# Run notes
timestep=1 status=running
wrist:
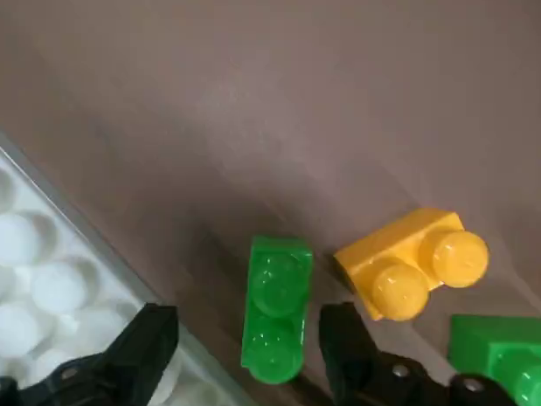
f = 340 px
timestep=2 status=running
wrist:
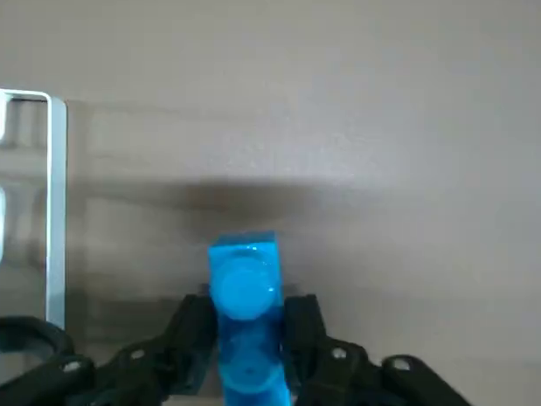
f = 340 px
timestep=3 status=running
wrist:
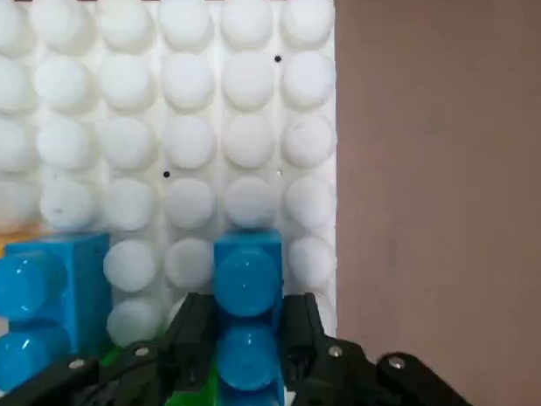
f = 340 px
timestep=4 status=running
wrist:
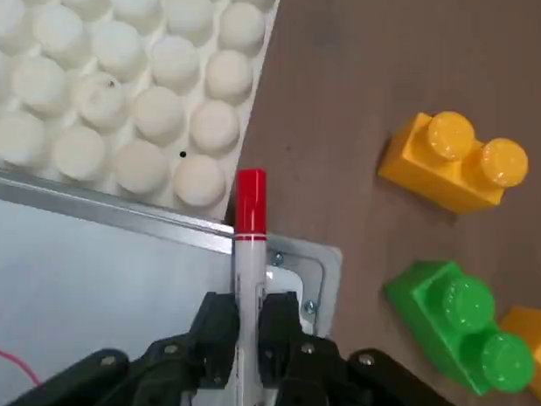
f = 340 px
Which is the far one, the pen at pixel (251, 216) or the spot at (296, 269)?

The spot at (296, 269).

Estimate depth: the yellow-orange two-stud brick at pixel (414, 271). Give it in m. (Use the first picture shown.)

0.151 m.

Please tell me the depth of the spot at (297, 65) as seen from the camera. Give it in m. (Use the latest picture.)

0.231 m.

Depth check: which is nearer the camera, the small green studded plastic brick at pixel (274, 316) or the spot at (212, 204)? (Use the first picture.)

The small green studded plastic brick at pixel (274, 316).

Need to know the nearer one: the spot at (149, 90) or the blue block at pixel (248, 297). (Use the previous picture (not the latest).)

The blue block at pixel (248, 297).

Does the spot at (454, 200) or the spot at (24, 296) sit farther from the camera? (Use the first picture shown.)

The spot at (454, 200).

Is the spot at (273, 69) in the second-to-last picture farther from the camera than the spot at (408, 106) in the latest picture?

No.

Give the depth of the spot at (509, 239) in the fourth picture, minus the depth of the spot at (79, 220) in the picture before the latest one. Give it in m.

0.050 m.

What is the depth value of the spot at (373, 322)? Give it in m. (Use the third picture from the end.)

0.193 m.

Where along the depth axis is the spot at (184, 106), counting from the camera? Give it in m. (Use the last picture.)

0.187 m.

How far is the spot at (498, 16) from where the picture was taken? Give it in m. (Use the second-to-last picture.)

0.208 m.

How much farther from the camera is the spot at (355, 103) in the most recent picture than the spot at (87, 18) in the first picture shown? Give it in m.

0.040 m.

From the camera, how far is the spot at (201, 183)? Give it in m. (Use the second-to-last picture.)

0.173 m.

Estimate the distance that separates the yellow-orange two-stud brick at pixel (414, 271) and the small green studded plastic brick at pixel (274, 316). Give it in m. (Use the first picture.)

0.066 m.

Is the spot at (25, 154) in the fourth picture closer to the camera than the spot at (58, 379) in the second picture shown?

No.

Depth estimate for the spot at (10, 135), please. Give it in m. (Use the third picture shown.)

0.172 m.

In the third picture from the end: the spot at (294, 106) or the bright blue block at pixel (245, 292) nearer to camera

The bright blue block at pixel (245, 292).

